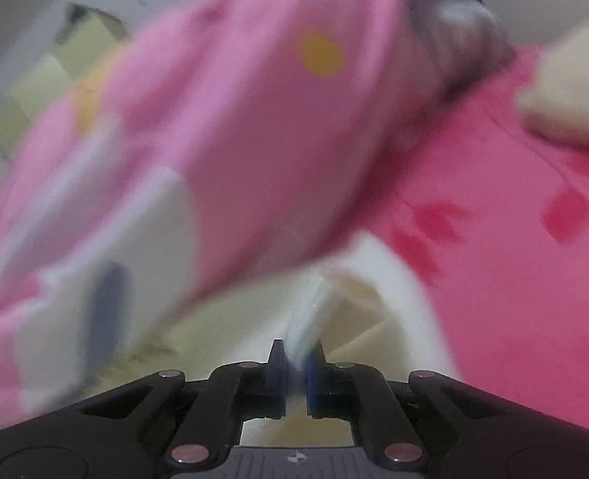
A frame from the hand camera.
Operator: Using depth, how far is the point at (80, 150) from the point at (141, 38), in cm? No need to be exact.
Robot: about 16 cm
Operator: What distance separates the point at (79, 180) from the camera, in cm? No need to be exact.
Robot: about 30 cm
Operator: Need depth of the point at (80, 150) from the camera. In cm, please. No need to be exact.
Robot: about 30 cm
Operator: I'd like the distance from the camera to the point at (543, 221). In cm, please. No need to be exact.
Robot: about 18 cm
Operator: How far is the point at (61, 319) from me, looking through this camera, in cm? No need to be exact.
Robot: about 25 cm
